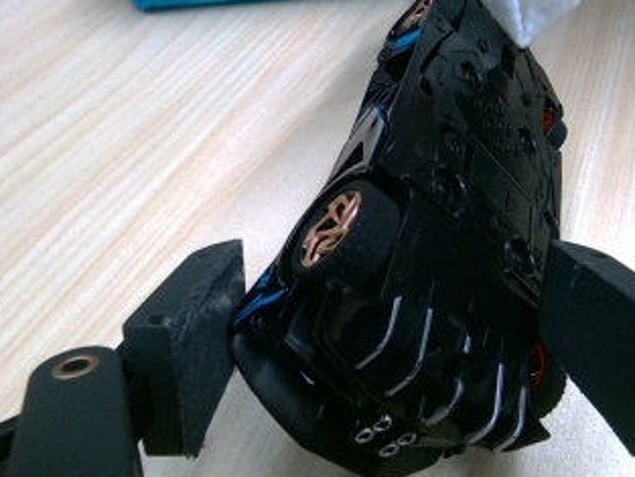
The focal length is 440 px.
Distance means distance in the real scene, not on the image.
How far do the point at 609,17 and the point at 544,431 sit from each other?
22.0 cm

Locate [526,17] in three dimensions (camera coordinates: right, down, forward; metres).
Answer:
(0.060, -0.063, 0.121)

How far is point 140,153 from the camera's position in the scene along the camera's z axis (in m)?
0.193

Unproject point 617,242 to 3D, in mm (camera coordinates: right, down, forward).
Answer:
(100, 1, 139)

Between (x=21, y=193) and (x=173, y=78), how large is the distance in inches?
3.34

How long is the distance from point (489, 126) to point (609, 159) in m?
0.091

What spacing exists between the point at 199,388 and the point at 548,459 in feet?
0.298

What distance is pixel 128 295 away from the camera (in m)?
0.153

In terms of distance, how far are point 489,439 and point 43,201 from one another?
0.182 metres

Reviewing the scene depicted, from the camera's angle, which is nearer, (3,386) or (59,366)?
(59,366)

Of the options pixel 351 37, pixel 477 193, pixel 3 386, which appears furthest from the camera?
pixel 351 37

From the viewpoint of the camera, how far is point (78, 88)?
0.742 ft

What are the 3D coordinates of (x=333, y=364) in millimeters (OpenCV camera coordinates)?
(3, 21, 73)

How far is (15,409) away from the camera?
136mm

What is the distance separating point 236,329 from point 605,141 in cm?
16.1

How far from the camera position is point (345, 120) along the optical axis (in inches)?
7.43

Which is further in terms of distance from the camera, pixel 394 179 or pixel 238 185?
pixel 238 185

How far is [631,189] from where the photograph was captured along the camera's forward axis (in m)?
0.149

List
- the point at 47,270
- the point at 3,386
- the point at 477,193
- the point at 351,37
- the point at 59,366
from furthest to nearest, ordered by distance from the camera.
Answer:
the point at 351,37 > the point at 47,270 > the point at 3,386 > the point at 477,193 > the point at 59,366

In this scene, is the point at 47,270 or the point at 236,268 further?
the point at 47,270

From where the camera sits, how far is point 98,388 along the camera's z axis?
5.9cm

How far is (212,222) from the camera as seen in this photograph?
166mm

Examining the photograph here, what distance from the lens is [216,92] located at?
21.0cm
